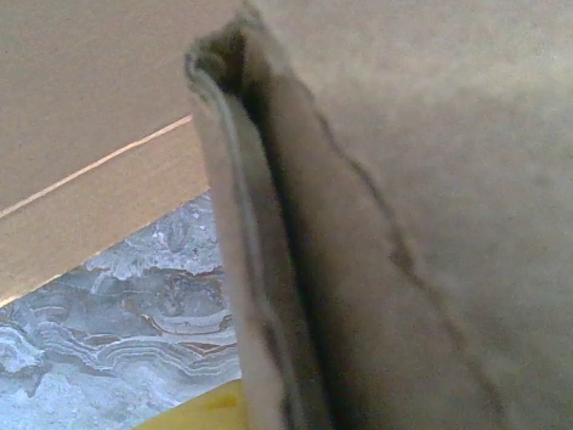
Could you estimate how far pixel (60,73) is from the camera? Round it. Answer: 22 cm
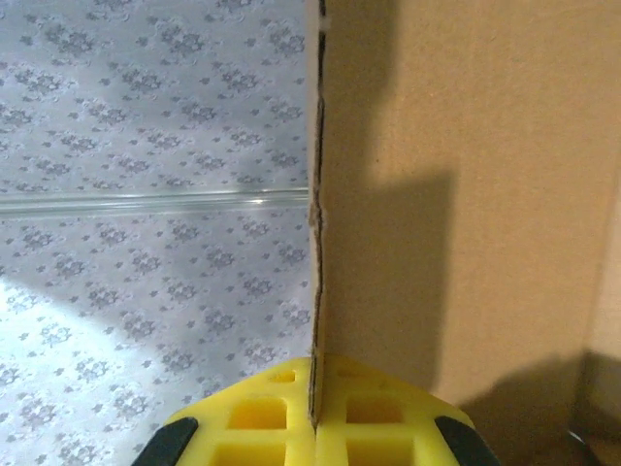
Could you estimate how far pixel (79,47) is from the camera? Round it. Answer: 45 cm
